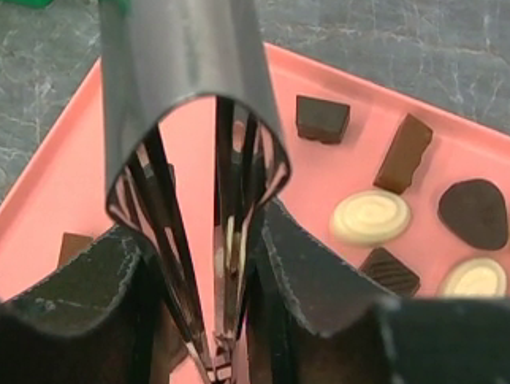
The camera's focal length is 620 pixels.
teleop here, will the chocolate seen at 471,207 fit between the pads at 1.4 cm open? Yes or no?
no

Determine the distance from the pink tray seen at 56,199 to the chocolate seen at 471,207. Report lengths in cm.
roughly 20.6 cm

